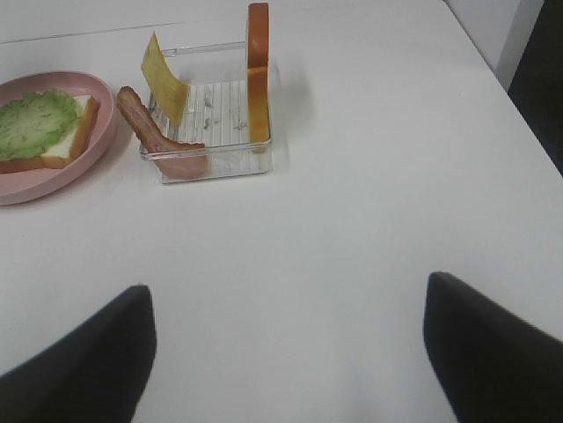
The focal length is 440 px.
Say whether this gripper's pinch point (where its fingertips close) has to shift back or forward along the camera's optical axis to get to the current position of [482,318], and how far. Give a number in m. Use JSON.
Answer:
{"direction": "back", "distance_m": 0.023}

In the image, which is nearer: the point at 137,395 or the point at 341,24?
the point at 137,395

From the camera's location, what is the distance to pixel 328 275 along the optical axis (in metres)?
0.383

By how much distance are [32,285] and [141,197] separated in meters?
0.126

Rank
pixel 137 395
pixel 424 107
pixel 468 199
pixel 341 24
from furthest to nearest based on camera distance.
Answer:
pixel 341 24, pixel 424 107, pixel 468 199, pixel 137 395

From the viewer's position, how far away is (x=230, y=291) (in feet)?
1.247

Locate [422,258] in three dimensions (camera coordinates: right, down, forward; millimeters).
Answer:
(124, 55, 387)

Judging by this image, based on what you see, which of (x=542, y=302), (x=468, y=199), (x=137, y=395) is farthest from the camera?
(x=468, y=199)

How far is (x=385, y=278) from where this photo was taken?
37.6cm

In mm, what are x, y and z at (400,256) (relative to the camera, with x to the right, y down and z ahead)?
(105, 53, 390)

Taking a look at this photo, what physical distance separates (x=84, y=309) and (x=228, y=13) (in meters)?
0.496

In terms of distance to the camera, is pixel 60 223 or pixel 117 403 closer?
pixel 117 403

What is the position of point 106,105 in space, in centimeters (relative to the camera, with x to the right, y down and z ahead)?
(-21.2, -10.9, 53.4)

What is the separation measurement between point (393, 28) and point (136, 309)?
62.2cm

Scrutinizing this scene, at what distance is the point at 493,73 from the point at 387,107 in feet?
0.534

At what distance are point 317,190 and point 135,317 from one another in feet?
1.159

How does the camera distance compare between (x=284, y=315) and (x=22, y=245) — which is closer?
(x=284, y=315)

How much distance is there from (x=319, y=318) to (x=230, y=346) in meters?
0.075

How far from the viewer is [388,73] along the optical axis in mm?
565

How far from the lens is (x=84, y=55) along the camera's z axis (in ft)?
2.086

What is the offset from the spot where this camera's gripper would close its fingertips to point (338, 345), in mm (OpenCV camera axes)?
(39, 76, 226)

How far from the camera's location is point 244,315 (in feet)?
1.196

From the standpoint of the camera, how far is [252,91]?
0.424 meters

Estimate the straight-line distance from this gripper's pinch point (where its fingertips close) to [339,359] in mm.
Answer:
238

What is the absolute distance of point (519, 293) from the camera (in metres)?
0.360

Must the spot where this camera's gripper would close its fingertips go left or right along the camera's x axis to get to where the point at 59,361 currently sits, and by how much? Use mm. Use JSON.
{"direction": "left", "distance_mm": 45}

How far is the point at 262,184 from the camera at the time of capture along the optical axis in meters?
0.459
